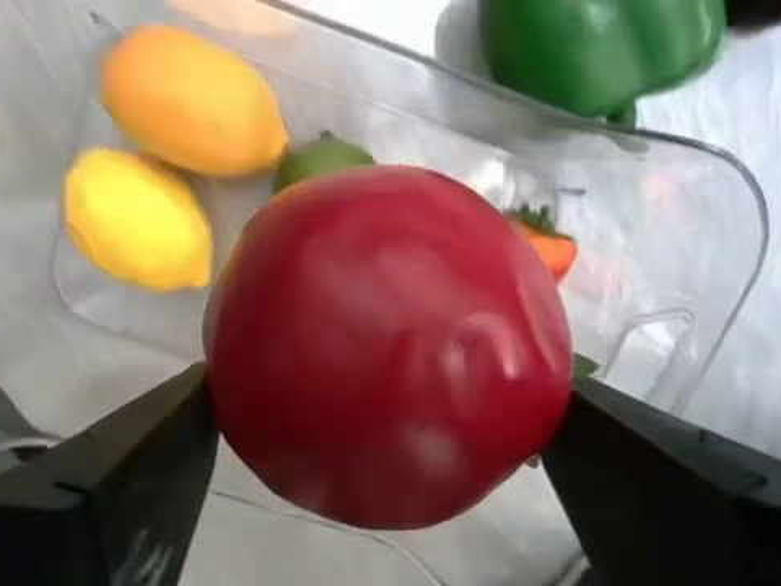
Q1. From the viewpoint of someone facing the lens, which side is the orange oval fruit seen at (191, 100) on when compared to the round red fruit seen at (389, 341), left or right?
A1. right

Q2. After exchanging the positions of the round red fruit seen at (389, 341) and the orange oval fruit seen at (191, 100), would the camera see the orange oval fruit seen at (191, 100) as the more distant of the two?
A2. no

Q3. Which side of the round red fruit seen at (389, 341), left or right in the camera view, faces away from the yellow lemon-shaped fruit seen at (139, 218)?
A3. right

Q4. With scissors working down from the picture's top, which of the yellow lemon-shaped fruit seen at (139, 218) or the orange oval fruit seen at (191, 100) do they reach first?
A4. the orange oval fruit

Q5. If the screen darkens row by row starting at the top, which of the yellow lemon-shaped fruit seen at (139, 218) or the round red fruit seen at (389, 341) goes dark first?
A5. the yellow lemon-shaped fruit

